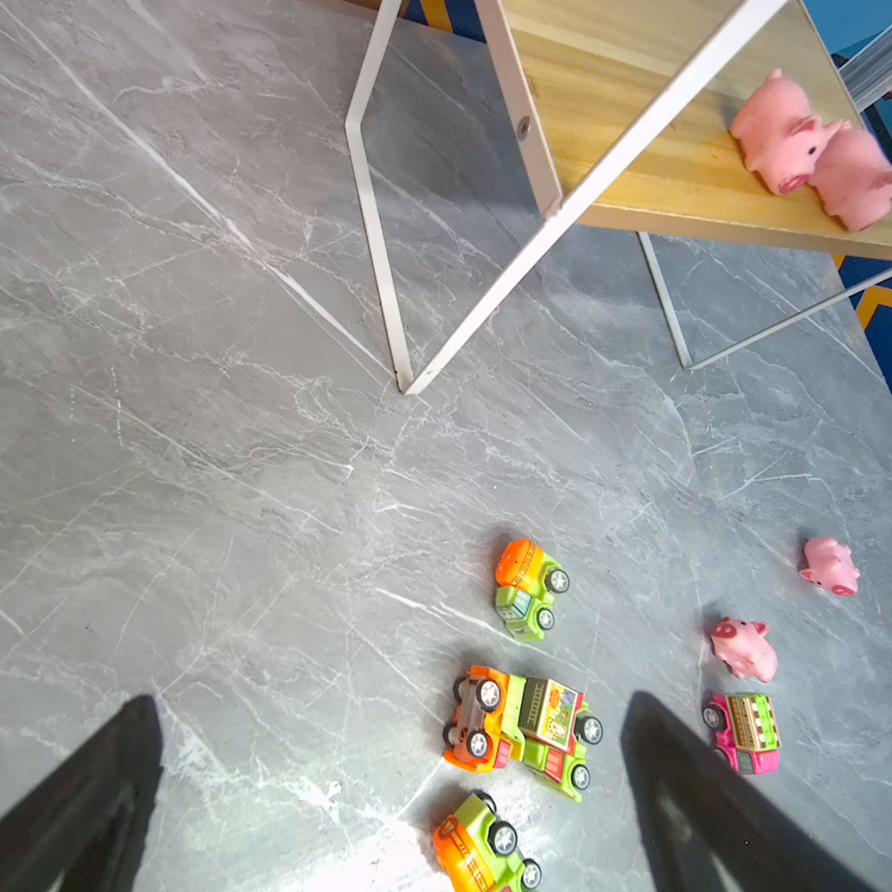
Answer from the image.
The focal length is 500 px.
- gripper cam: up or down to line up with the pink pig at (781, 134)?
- Up.
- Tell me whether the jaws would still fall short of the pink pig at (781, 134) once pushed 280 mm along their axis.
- No.
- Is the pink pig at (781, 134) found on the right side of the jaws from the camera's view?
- Yes.
